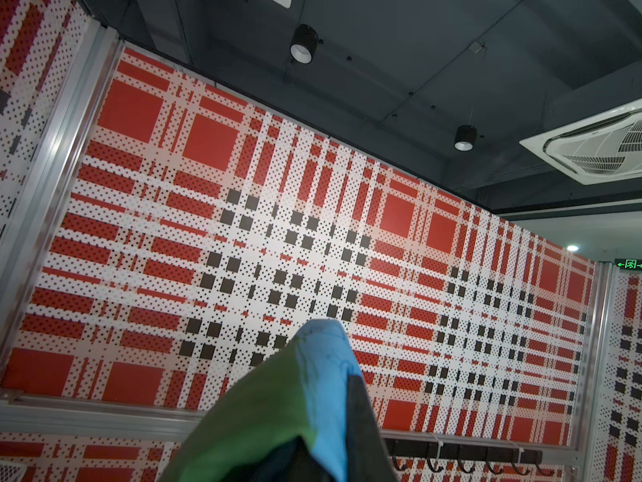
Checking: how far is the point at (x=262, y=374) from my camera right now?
3.2 in
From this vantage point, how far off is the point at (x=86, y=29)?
15.0 in
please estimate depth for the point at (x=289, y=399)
2.8 in
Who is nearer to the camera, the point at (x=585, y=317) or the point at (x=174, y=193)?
The point at (x=174, y=193)
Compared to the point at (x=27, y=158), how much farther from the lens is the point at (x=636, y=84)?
45.8 in
